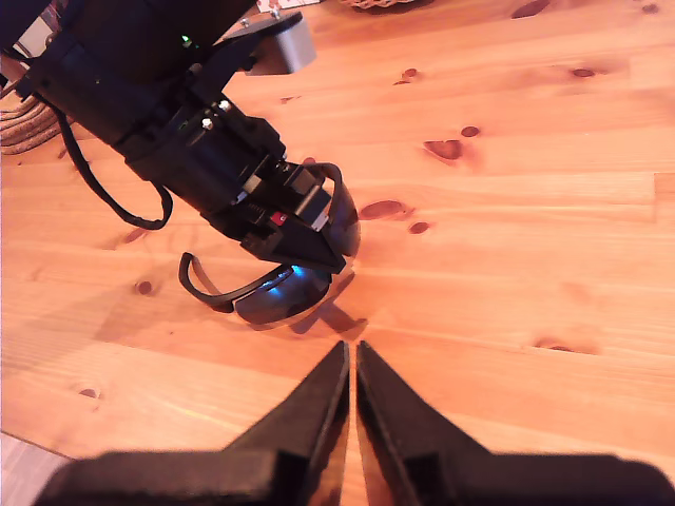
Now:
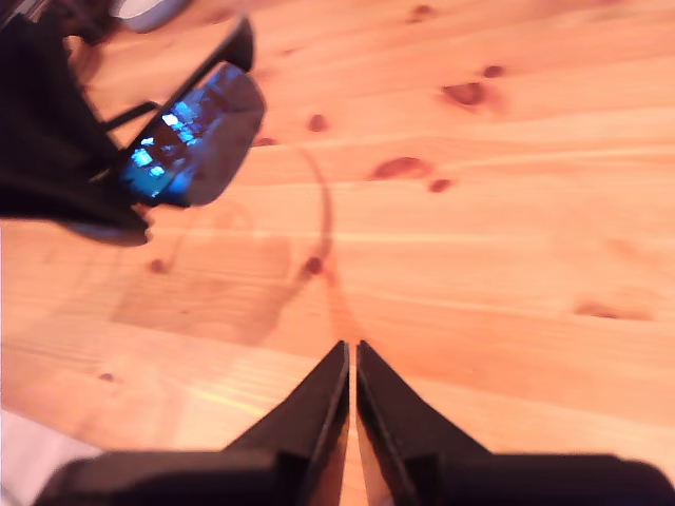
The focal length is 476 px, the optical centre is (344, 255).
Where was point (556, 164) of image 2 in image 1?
[522, 215]
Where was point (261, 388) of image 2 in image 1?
[240, 406]
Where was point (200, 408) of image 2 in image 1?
[179, 424]
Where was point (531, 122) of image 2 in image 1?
[501, 177]
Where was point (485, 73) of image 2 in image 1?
[463, 132]
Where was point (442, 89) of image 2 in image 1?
[424, 143]
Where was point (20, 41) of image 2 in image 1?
moved
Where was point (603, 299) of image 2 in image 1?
[559, 335]
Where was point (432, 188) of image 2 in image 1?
[412, 229]
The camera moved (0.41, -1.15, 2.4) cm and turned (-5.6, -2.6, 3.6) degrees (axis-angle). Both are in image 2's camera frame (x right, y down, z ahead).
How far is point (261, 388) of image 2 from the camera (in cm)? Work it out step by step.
Match in image 1: (240, 406)
Lens distortion: small
With the camera's turn undone = (240, 406) rotated by (5.6, 2.6, -3.6) degrees = (273, 360)
Shift in y = 360 - 388 = -28 px
Pixels from centre = 360 - 255 = 105 px
Depth = (focal length * move down - pixels from centre * move ahead) / shift = (476 * (-1.15) - 105 * 2.4) / (-28) = (-547.4 - 252) / (-28) = -799.4 / (-28) = 28.6 cm
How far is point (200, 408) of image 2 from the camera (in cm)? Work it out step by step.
Match in image 1: (179, 424)
Lens distortion: small
With the camera's turn undone = (179, 424) rotated by (5.6, 2.6, -3.6) degrees = (216, 380)
Shift in y = 380 - 408 = -28 px
Pixels from centre = 380 - 255 = 125 px
Depth = (focal length * move down - pixels from centre * move ahead) / shift = (476 * (-1.15) - 125 * 2.4) / (-28) = (-547.4 - 300) / (-28) = -847.4 / (-28) = 30.3 cm
